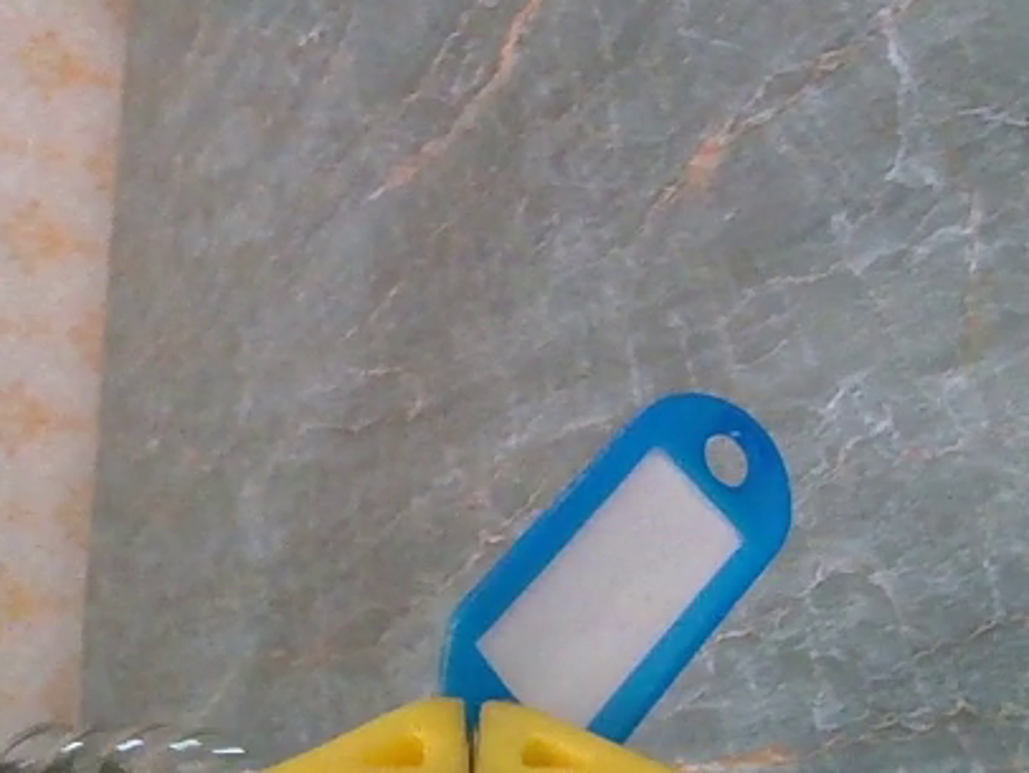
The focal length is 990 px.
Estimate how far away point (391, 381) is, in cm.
41.2
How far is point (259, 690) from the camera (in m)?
0.478
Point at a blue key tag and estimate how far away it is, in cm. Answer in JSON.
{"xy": [622, 579], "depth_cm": 10.6}
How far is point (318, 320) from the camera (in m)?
0.466
